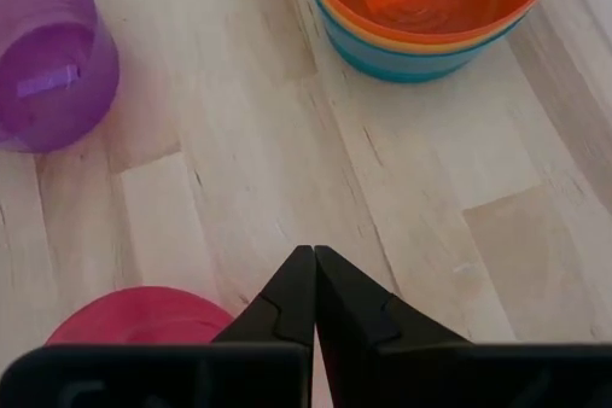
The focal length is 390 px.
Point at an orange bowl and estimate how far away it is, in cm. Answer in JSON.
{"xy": [417, 9], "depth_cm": 22.8}
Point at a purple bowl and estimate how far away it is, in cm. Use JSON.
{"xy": [9, 64], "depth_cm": 25.9}
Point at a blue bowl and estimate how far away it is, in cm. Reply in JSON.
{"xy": [392, 65], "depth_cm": 20.7}
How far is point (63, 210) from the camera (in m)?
0.234
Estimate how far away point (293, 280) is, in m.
0.081
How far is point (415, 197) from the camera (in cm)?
21.5
